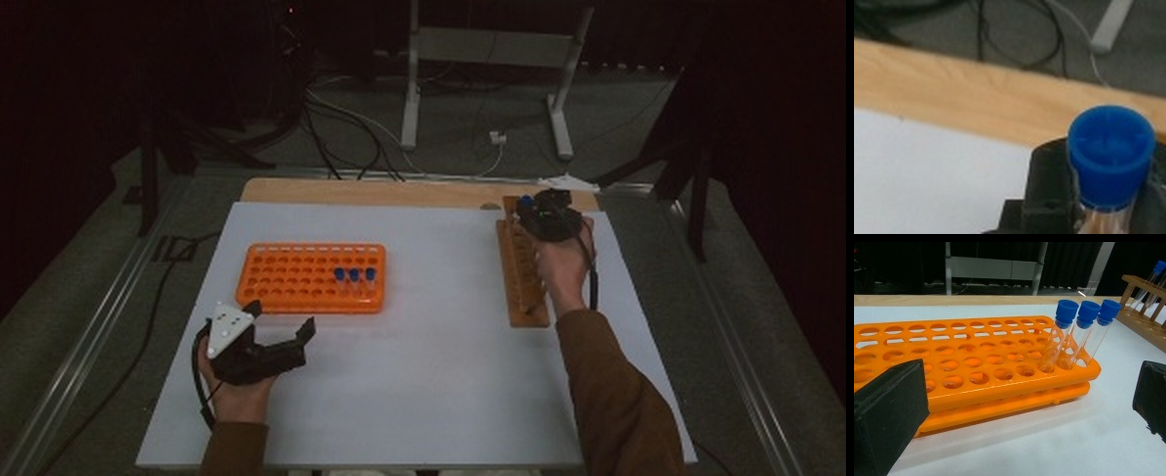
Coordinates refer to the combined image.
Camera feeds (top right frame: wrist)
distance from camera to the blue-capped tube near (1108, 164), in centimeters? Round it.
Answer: around 9cm
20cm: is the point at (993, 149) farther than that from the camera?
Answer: yes
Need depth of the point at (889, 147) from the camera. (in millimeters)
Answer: around 311mm
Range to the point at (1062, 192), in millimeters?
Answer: around 80mm
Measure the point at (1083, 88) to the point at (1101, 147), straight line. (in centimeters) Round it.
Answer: around 28cm
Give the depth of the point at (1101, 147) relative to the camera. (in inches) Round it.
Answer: around 3in
